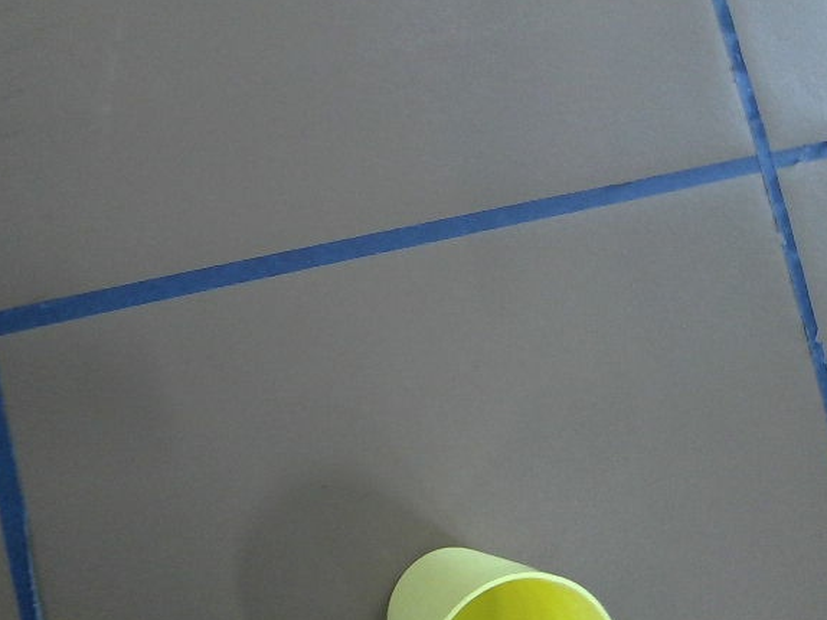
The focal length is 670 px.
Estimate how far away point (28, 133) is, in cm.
27.6
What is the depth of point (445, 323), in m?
0.315
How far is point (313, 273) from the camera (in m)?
0.301
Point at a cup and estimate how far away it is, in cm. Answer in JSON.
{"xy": [461, 599], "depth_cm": 24.4}
